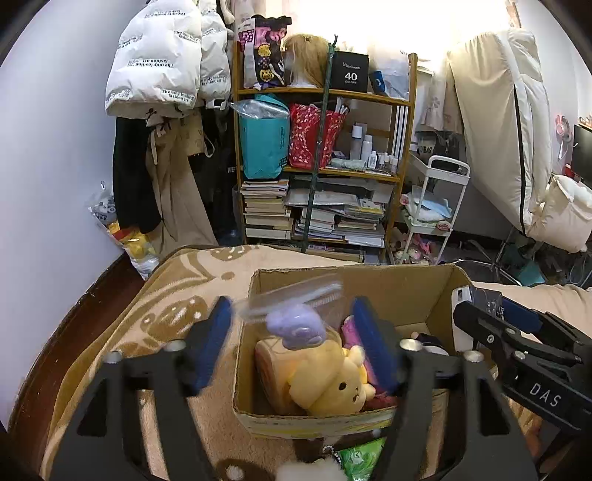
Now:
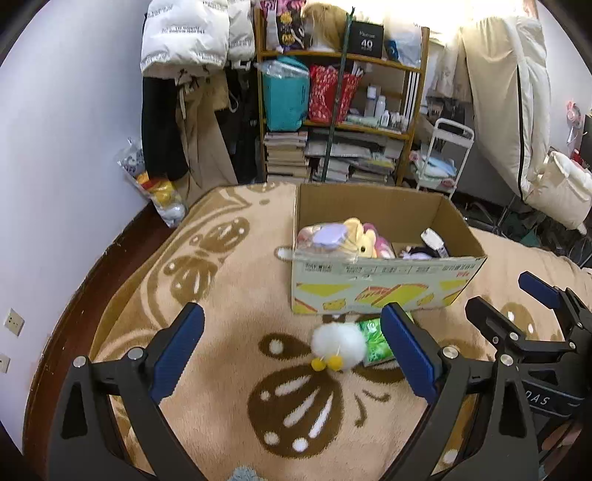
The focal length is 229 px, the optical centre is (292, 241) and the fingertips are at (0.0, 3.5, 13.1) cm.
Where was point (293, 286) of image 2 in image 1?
[244, 428]
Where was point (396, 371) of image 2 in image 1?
out of view
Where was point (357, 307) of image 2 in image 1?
[338, 433]
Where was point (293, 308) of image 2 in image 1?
[252, 435]
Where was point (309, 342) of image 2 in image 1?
[274, 474]
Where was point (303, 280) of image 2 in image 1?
[255, 427]
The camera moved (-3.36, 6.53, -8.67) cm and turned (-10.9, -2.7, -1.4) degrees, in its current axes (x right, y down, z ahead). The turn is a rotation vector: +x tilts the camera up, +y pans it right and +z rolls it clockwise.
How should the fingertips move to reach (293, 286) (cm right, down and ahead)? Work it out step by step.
In image 1: (244, 428)
Lens distortion: too large to triangulate
Depth ≈ 23.9 cm
Right of the camera = (x - centre x) · depth / focal length = (293 - 292) · 23.9 / 229 = 0.1 cm
Down from the camera = (y - centre y) · depth / focal length = (286 - 241) · 23.9 / 229 = 4.7 cm
From the fingertips = (right, down, depth) - fingertips = (0.1, 4.7, 23.9) - (0.0, 3.5, 13.1) = (0.1, 1.2, 10.8) cm
Between the fingers? no
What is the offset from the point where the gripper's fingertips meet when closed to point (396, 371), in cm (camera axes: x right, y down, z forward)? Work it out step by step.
In image 1: out of view, so can't triangulate
Depth ≈ 23.0 cm
Right of the camera ≈ 12.9 cm
Down from the camera ≈ 16.2 cm
From the fingertips = (right, down, depth) - fingertips = (12.9, 16.2, 23.0) - (0.0, 3.5, 13.1) = (12.9, 12.7, 9.9) cm
Between the fingers? no
